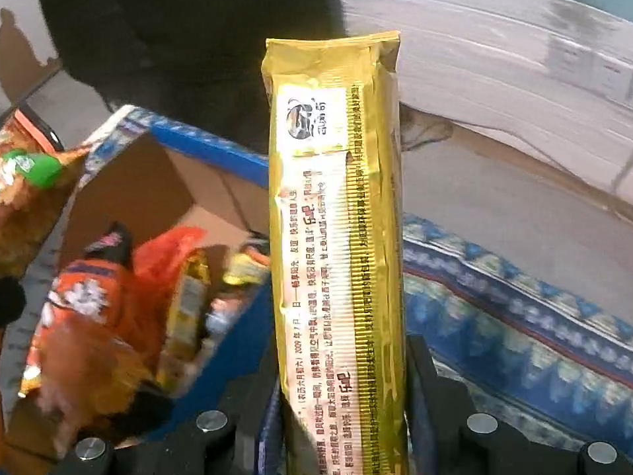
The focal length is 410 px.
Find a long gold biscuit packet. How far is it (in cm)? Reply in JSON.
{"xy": [337, 292], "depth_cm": 9.3}
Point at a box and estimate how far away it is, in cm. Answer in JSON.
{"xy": [225, 352], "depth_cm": 20.3}
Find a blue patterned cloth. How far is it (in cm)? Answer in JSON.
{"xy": [595, 365], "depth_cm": 25.4}
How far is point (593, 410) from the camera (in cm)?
24.2
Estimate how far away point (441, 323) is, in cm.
28.8
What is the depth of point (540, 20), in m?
0.590
